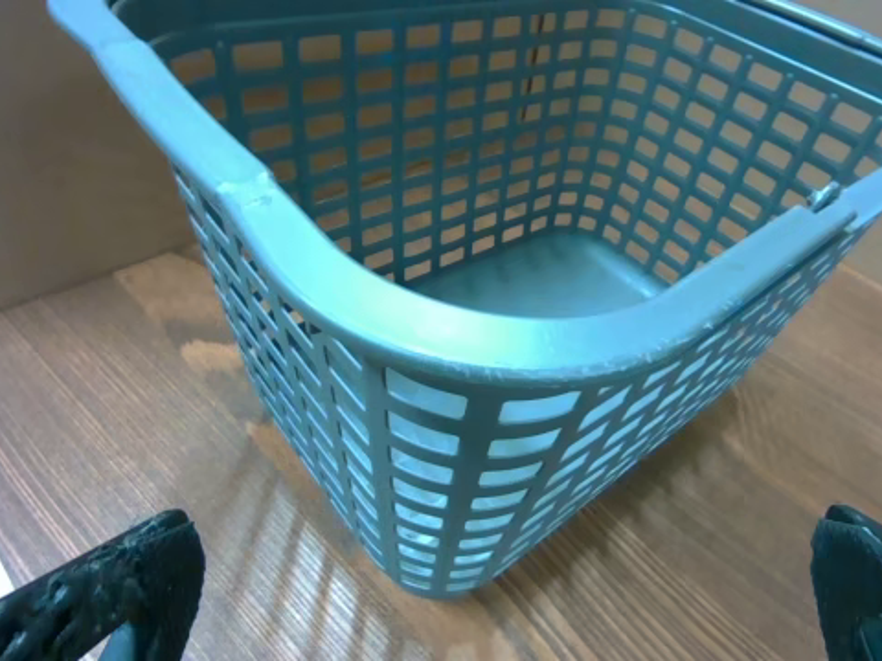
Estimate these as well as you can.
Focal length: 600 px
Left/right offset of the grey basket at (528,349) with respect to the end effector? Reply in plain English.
I'd say 5 mm right.
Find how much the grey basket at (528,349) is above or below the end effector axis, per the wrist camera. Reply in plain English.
Offset is 13 mm up.
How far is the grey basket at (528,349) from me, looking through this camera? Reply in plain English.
Its depth is about 127 mm.
